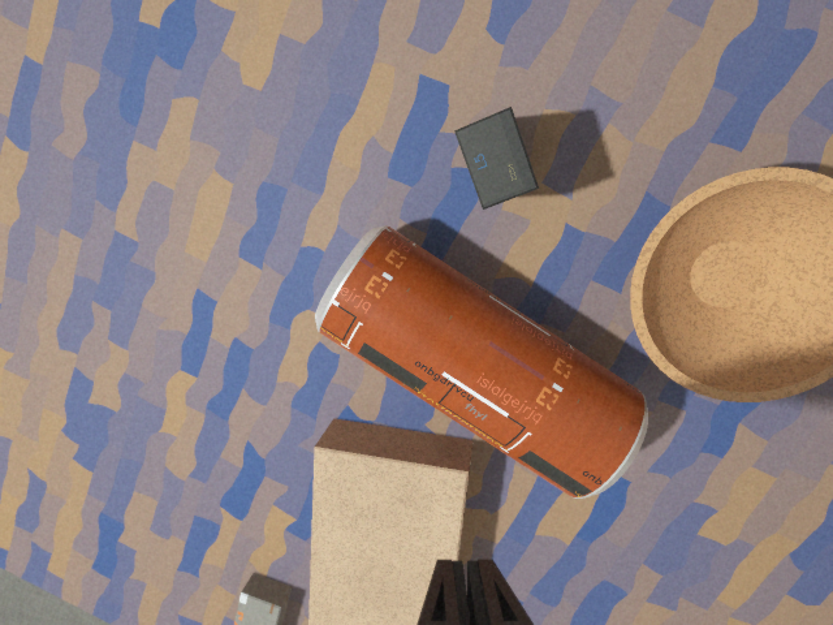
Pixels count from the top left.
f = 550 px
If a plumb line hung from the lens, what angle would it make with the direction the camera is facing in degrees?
About 18 degrees.
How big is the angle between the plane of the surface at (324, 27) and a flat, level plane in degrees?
About 0 degrees.
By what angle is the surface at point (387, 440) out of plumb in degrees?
About 0 degrees.
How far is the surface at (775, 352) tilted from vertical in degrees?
About 40 degrees.
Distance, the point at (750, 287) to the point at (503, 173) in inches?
About 4.9 in.
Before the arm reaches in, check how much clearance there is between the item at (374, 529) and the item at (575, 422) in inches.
About 0.7 in.
